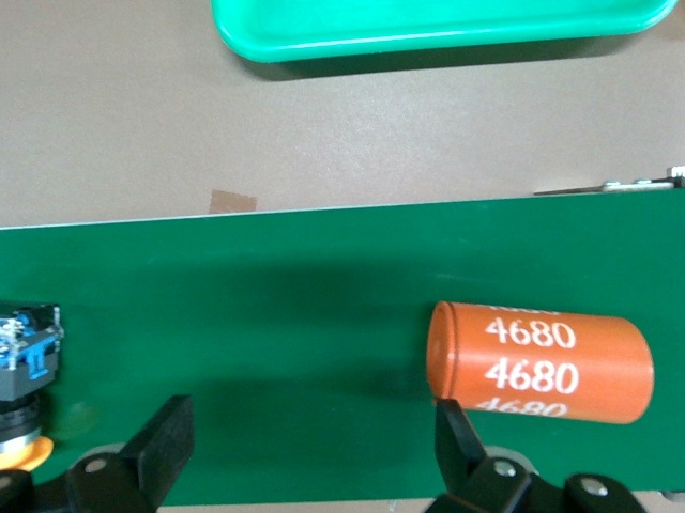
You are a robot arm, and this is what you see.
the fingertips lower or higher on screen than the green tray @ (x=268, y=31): Lower
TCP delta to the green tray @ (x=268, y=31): Left by 34 millimetres, up by 184 millimetres, forward by 104 millimetres
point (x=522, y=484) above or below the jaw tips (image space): Below
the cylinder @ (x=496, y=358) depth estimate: 162 millimetres
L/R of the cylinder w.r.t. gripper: Right
